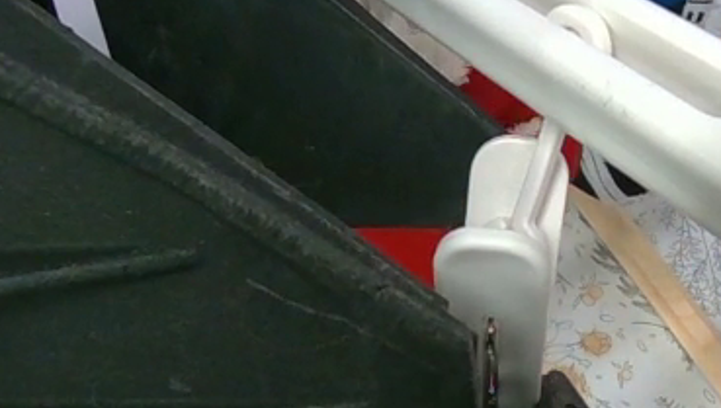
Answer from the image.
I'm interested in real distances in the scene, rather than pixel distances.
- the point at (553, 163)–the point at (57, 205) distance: 63 mm.
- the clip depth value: 109 mm.
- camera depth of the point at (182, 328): 105 mm.
